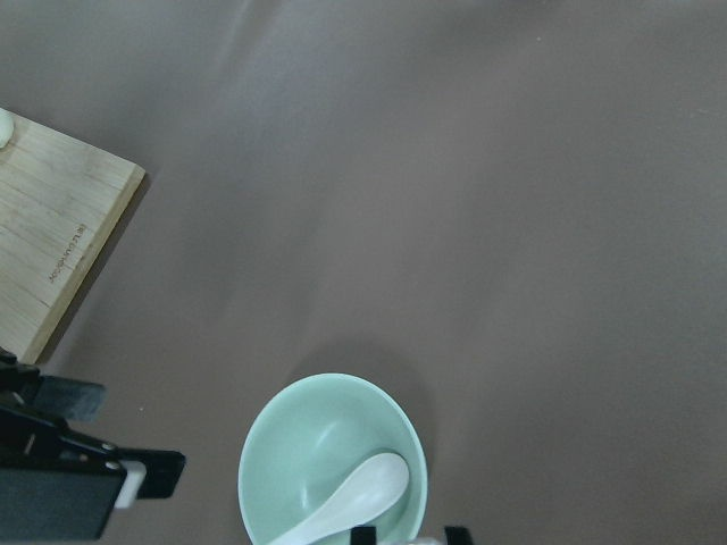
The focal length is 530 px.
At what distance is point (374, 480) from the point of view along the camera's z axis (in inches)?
14.89

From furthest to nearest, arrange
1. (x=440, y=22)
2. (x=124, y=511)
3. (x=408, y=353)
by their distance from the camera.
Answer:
(x=440, y=22), (x=124, y=511), (x=408, y=353)

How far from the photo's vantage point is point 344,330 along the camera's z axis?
435mm

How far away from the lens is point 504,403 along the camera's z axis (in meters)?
0.372

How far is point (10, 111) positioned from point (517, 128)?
0.685 m

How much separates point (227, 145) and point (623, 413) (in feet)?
1.432

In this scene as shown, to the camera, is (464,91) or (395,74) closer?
(464,91)

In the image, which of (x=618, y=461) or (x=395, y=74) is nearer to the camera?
(x=618, y=461)

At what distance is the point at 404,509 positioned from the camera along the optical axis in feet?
1.163

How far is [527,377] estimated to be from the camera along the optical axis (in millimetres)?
373

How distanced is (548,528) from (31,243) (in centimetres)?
58.8

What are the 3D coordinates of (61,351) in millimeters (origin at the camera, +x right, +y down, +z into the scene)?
(-314, 84, 543)

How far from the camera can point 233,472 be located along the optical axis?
430mm

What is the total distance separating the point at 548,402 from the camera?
14.28 inches

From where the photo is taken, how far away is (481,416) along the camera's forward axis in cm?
37.6

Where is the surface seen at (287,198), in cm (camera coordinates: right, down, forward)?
(-7.3, -6.9, 49.9)

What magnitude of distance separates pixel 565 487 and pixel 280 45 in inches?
19.68

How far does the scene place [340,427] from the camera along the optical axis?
1.301 ft

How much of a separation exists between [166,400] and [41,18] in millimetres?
646

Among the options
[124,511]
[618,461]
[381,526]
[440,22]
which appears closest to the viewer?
[618,461]

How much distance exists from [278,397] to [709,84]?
0.393m

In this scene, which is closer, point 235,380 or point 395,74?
point 235,380

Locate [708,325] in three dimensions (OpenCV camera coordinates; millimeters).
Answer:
(225, 36, 343)
